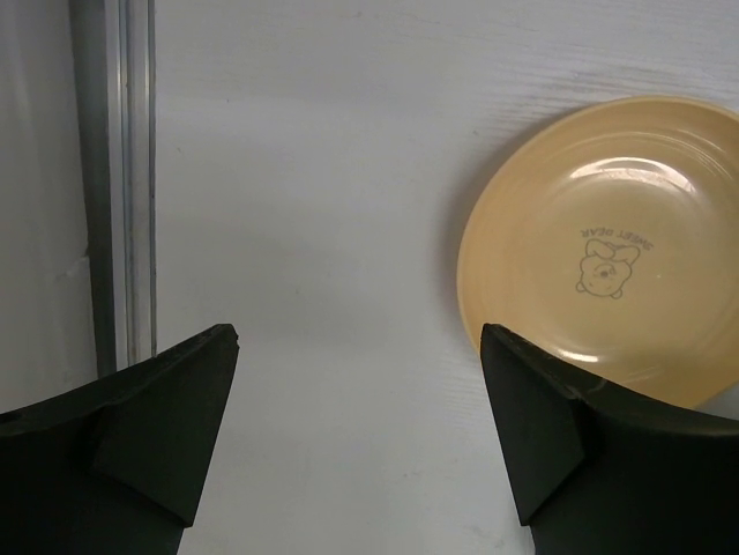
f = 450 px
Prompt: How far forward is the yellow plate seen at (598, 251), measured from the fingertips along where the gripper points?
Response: 4.3 inches.

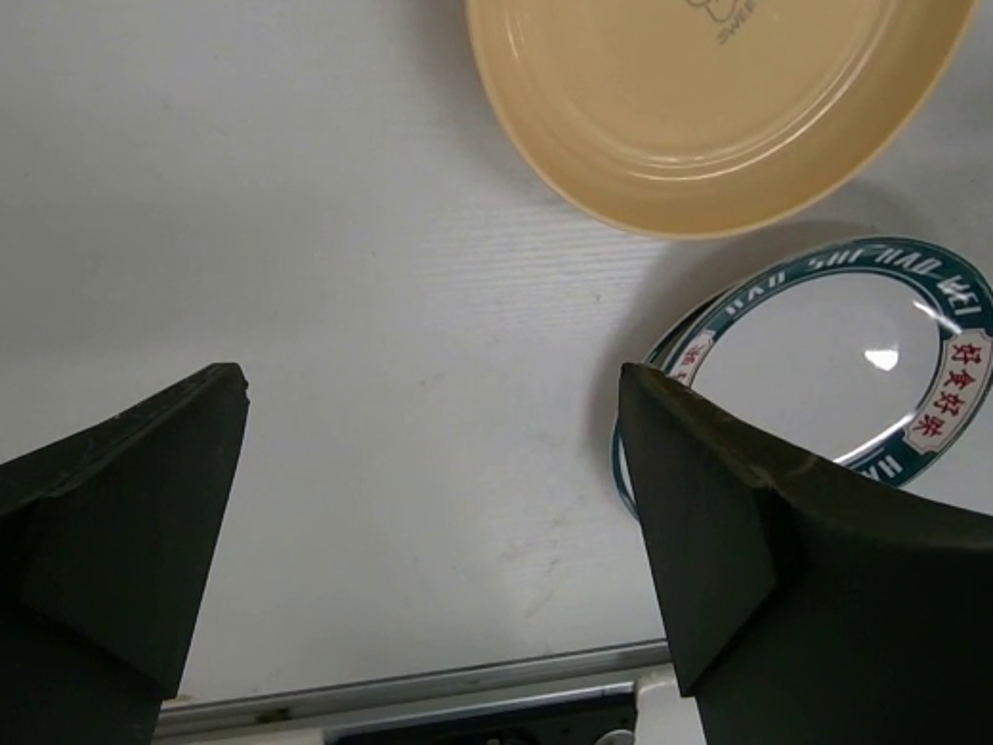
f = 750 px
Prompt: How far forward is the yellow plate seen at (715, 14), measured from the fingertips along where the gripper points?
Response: 7.2 inches.

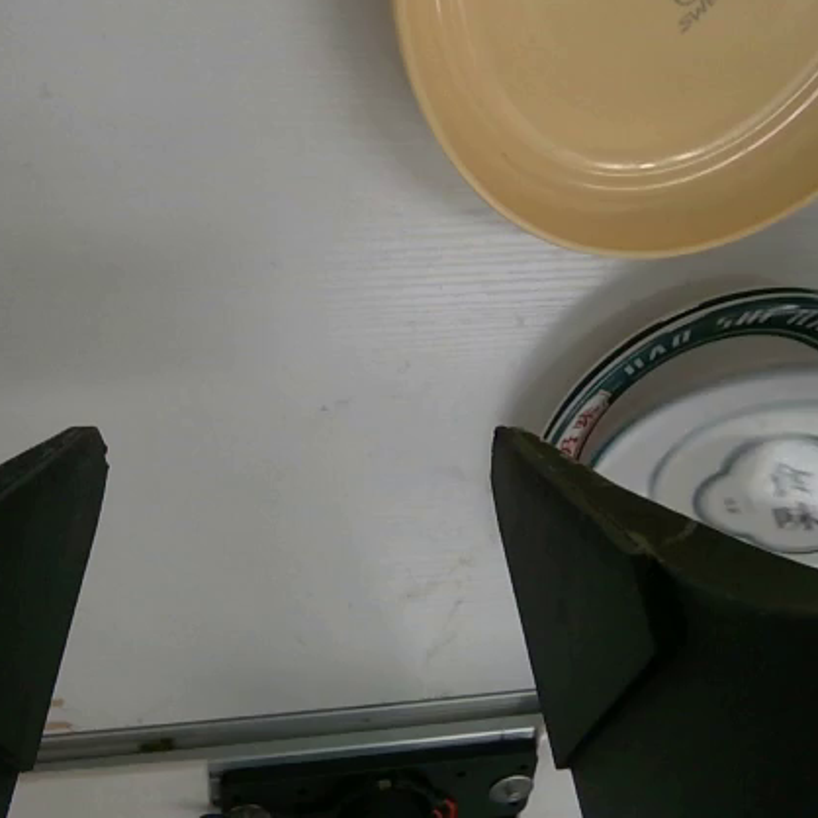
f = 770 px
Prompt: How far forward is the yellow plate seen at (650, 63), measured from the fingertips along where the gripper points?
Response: 6.4 inches.

